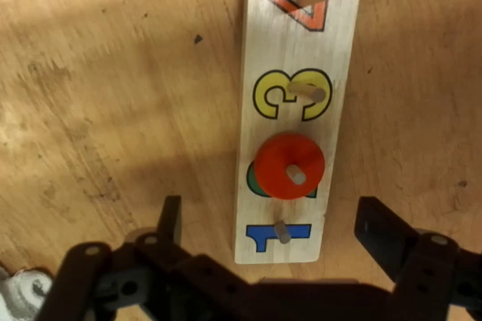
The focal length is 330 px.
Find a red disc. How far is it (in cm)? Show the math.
Pixel: (289, 148)
Edges: (254, 166), (324, 166)
Apparent size = 324 − 254 = 70 px
True size ≈ 3.7 cm
Depth = focal length × true size ÷ apparent size = 330 × 3.7 ÷ 70 = 17.4 cm
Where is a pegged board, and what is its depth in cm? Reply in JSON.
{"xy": [297, 38], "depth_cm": 16.0}
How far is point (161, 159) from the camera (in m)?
0.187
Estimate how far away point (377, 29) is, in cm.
17.2
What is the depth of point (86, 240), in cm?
20.1
